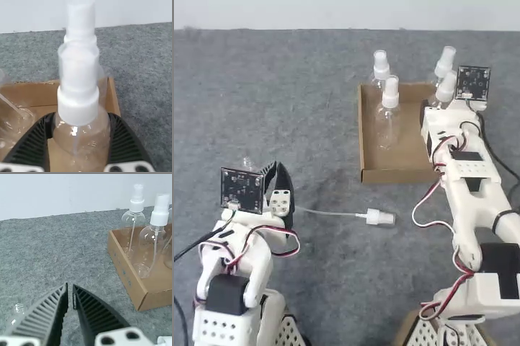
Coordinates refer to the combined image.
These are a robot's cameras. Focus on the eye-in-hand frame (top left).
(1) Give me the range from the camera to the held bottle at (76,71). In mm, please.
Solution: about 84 millimeters
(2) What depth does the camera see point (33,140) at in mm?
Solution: about 94 millimeters
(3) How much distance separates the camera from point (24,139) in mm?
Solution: about 93 millimeters
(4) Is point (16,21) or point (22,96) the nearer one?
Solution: point (22,96)
